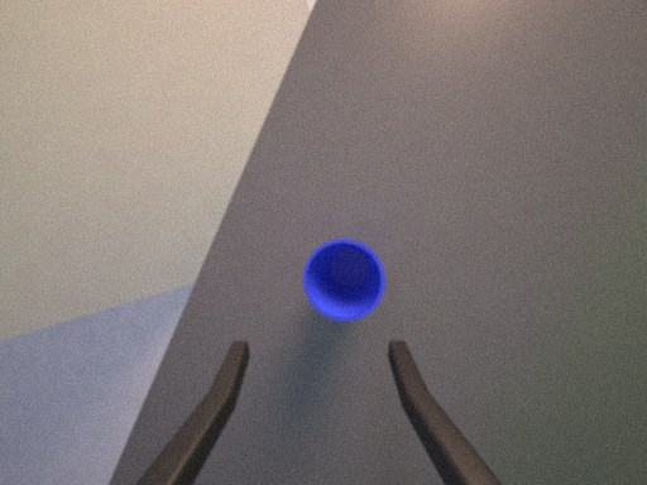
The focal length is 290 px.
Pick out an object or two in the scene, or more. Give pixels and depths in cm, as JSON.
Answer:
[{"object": "cup", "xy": [344, 279], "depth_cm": 30.9}]

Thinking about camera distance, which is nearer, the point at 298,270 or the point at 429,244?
the point at 429,244

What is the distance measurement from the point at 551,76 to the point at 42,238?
0.769 metres

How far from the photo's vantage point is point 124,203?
652 mm

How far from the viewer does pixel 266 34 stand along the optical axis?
0.851 metres

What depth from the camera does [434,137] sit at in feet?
0.966

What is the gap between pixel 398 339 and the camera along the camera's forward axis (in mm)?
307

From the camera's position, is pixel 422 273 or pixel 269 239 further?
pixel 269 239

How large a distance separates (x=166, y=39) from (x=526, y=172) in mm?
664

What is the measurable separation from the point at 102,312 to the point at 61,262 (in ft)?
3.150

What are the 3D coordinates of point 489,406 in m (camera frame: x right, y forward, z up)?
(0.168, 0.296, -0.165)

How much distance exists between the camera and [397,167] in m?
0.301

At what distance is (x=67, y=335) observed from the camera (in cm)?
137.6

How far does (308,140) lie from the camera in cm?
31.3

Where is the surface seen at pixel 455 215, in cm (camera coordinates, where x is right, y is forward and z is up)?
(13.3, 29.4, 2.7)

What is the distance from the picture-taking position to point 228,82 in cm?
79.2

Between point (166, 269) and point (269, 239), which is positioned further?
point (166, 269)

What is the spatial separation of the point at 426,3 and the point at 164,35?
0.515 m
